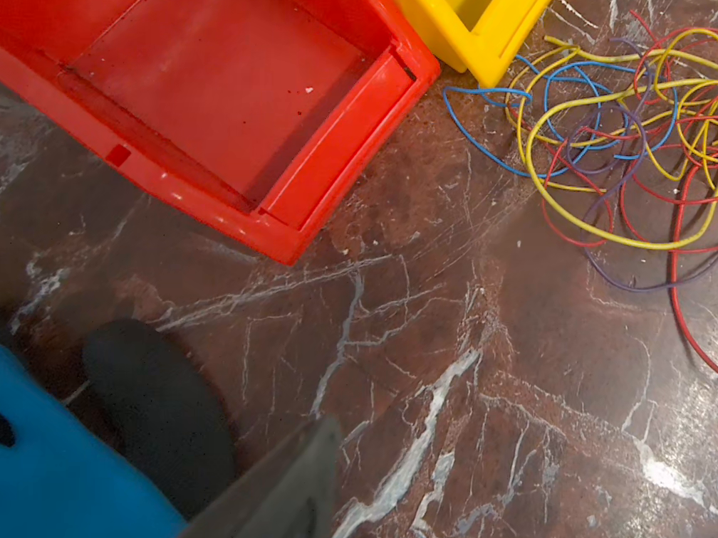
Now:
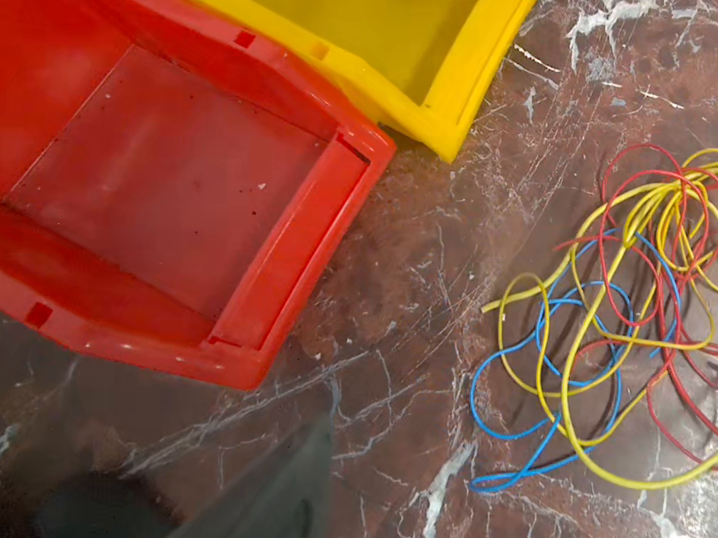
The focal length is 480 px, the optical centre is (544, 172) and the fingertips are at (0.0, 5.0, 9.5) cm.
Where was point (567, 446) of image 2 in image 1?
[564, 367]
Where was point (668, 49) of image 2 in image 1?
[703, 23]
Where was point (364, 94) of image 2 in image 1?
[422, 11]
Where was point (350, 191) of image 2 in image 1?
[394, 103]
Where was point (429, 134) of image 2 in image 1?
[474, 62]
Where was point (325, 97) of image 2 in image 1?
[386, 8]
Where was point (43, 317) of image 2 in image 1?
[122, 157]
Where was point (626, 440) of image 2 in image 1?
[619, 370]
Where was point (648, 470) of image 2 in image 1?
[635, 399]
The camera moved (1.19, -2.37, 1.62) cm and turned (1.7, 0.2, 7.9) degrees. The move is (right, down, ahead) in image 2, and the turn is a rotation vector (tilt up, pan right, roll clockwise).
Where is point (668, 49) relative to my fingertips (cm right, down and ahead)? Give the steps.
Match in image 1: (703, 23)
Lens distortion: small
With the camera's turn undone = (703, 23) rotated by (-1.7, -0.2, -7.9) degrees = (679, 19)
Disparity in y = 19 - 49 = -30 px
Pixels from centre = 19 - 172 = -153 px
Depth = (focal length * move down - pixels from centre * move ahead) / disparity = (480 * (-2.37) - (-153) * 1.62) / (-30) = (-1137.6 - (-247.86)) / (-30) = -889.74 / (-30) = 29.7 cm
Right of the camera ~ 7.7 cm
Down from the camera ~ -7.2 cm
From the fingertips = (right, down, depth) - fingertips = (7.7, -7.2, 29.7) - (0.0, 5.0, 9.5) = (7.7, -12.2, 20.2) cm
Would the fingertips close on that exact spot? no
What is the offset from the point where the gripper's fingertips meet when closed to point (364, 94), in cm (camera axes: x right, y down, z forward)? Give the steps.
Match in image 1: (422, 11)
Lens distortion: small, but non-square pixels can throw off triangulation
Estimated depth ~ 20.4 cm
Right of the camera ~ -7.7 cm
Down from the camera ~ -3.1 cm
From the fingertips = (right, down, depth) - fingertips = (-7.7, -3.1, 20.4) - (0.0, 5.0, 9.5) = (-7.7, -8.1, 10.9) cm
Would the fingertips close on that exact spot? no
